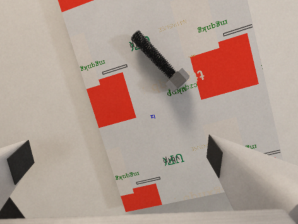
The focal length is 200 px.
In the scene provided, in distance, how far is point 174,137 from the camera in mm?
169

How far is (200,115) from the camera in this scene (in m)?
0.165

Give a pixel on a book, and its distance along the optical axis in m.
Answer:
[140,100], 0.168 m

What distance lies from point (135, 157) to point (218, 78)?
0.096 meters

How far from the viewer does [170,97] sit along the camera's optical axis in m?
0.165

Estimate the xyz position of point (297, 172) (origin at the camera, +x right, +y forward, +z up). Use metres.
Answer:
(0.047, 0.064, -0.019)

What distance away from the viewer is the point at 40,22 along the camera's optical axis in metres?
0.179

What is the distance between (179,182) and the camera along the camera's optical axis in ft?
0.573

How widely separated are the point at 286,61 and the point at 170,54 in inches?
3.76

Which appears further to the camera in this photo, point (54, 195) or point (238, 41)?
point (54, 195)

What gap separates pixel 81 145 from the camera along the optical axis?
0.191 metres

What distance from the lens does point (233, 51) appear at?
0.512ft

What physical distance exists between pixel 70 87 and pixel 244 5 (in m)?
0.160

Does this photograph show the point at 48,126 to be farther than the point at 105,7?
Yes

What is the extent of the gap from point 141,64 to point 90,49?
45mm

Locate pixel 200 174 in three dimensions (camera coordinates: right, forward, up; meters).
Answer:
(0.044, 0.172, -0.054)

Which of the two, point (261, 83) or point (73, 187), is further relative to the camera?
point (73, 187)

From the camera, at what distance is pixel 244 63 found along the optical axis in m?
0.156

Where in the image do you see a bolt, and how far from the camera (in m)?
[160, 62], 0.151 m
